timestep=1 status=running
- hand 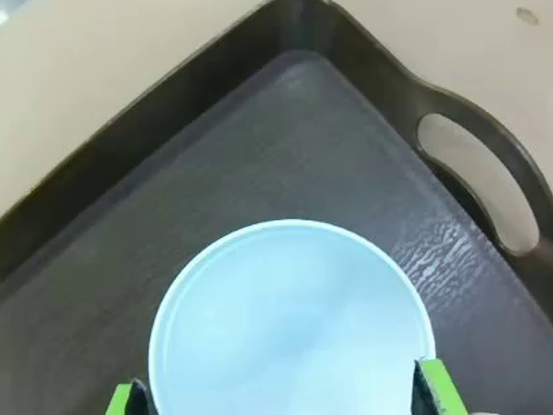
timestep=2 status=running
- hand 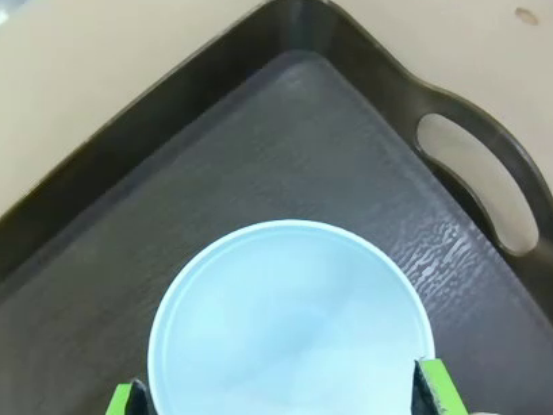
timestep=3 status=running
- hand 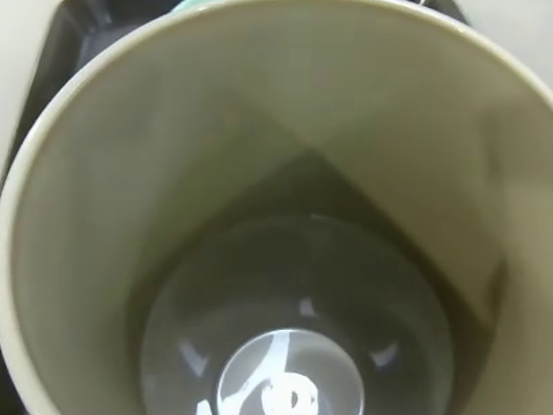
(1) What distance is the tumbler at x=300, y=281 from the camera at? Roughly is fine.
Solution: Approx. 6 inches.
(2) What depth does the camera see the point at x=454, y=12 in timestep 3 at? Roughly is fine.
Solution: Approx. 12 inches.
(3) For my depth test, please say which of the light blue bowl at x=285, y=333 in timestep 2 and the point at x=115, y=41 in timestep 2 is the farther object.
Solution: The point at x=115, y=41 in timestep 2.
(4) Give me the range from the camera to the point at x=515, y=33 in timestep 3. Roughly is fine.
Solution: Approx. 14 inches.
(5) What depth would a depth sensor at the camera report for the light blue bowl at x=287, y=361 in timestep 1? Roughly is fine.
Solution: Approx. 7 inches.
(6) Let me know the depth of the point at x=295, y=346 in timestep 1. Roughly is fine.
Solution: Approx. 7 inches.
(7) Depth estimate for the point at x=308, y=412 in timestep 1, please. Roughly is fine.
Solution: Approx. 7 inches.
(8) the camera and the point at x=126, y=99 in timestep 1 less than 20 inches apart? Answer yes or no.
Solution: Yes.
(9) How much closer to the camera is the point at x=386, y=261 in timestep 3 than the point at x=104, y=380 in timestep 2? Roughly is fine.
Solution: 4 inches.
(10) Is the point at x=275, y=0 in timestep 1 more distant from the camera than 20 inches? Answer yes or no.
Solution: No.
